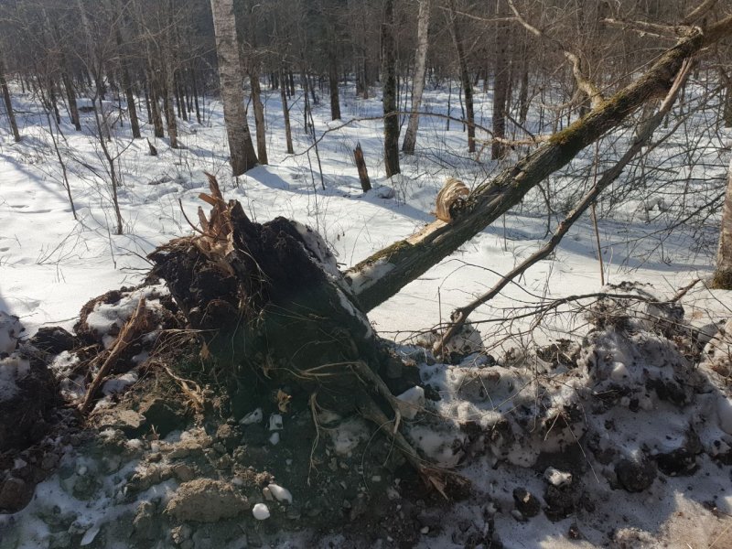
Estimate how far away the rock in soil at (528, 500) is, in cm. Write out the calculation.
Endpoints: (514, 489), (537, 514)
Physical size ≈ 13.1 cm
Size in pixels = √((537 − 514)² + (514 − 489)²) = 34 px
Focal length ≈ 460 px
Distance = focal length × physical size / size in pixels = 460 × 13.1 / 34 = 177.2 cm
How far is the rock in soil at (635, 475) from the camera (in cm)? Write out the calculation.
Endpoints: (615, 473), (656, 473)
Physical size ≈ 16.7 cm
Size in pixels = 656 − 615 = 41 px
Distance = focal length × physical size / size in pixels = 460 × 16.7 / 41 = 187.4 cm
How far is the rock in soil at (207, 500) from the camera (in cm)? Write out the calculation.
Endpoints: (167, 502), (250, 505)
Physical size ≈ 29.0 cm
Size in pixels = √((250 − 167)² + (505 − 502)²) = 83 px
Distance = focal length × physical size / size in pixels = 460 × 29.0 / 83 = 160.7 cm
